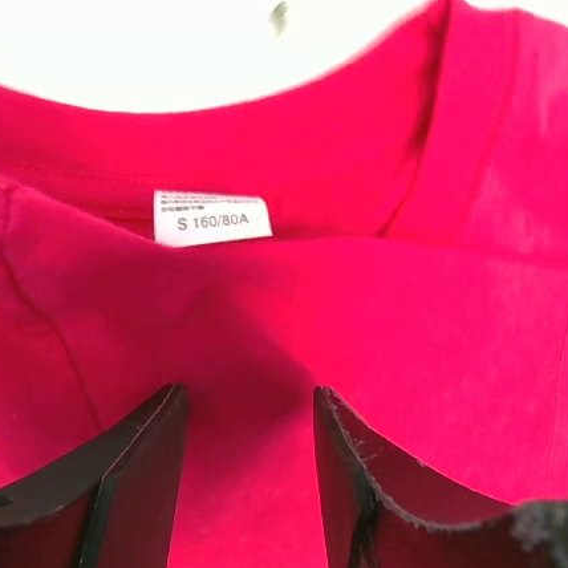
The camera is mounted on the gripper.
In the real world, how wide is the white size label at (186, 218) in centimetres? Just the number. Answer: 1.3
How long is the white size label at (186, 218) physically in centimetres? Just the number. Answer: 3.1
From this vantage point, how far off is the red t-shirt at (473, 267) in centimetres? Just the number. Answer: 16.6
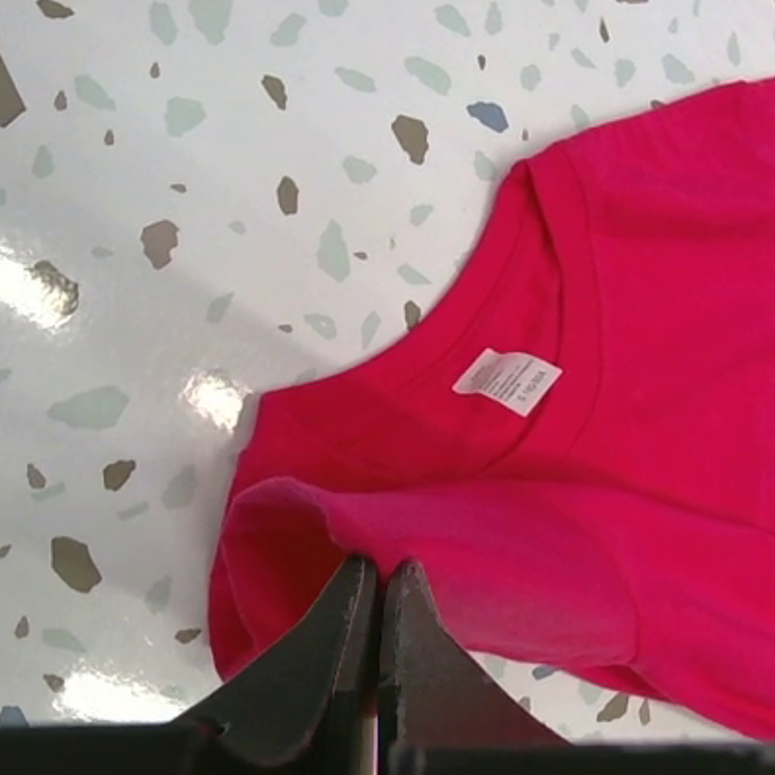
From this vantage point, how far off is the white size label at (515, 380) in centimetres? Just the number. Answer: 31.4
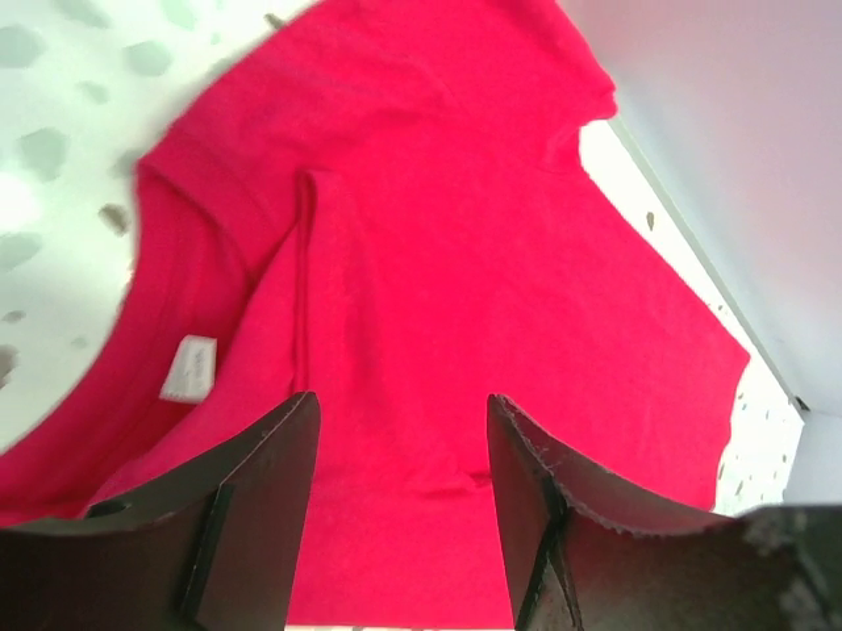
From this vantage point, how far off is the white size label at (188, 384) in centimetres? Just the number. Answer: 20.1
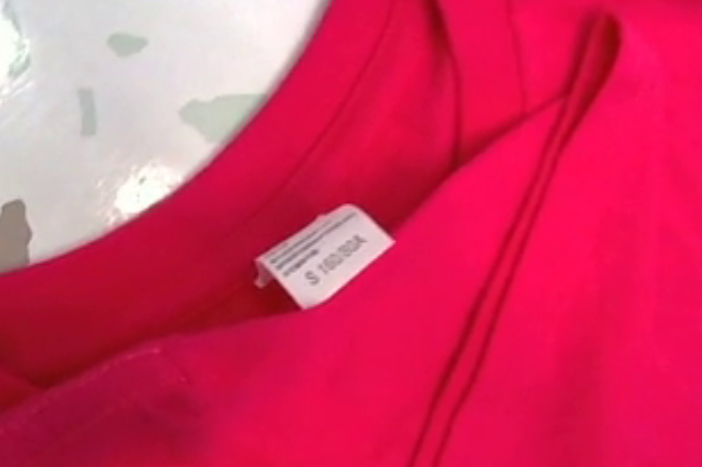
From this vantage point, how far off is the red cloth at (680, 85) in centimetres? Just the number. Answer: 26.0
